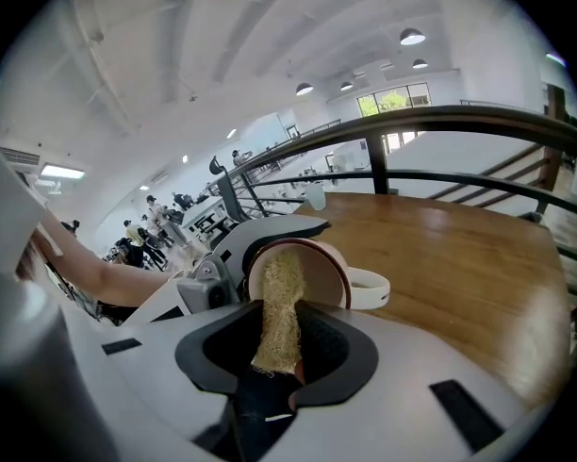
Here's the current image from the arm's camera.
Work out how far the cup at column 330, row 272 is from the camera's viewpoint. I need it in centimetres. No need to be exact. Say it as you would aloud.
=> Nine centimetres
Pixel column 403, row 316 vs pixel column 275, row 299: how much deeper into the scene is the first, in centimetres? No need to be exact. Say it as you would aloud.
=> Ten centimetres
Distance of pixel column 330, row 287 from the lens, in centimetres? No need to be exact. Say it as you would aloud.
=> Nine centimetres
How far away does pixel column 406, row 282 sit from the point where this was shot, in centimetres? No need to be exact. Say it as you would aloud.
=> Twenty-four centimetres
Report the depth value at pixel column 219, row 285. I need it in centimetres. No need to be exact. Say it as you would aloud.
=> Ten centimetres
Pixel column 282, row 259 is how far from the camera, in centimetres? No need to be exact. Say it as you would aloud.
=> Eleven centimetres
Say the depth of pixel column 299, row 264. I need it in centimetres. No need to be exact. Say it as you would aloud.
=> Eleven centimetres
